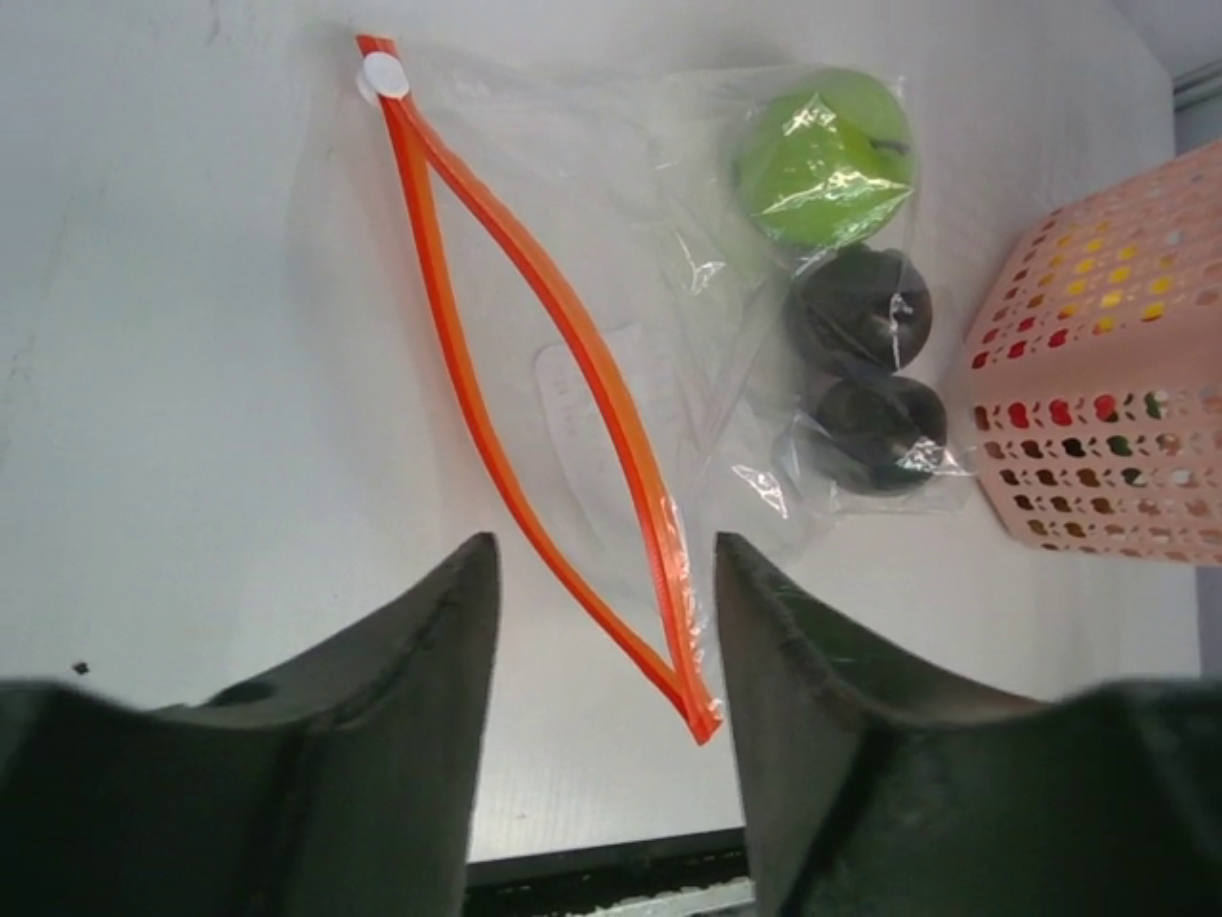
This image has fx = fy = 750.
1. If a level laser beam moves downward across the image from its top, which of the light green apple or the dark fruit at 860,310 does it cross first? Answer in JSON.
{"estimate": "the light green apple"}
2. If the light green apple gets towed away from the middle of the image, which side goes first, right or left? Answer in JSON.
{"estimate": "right"}
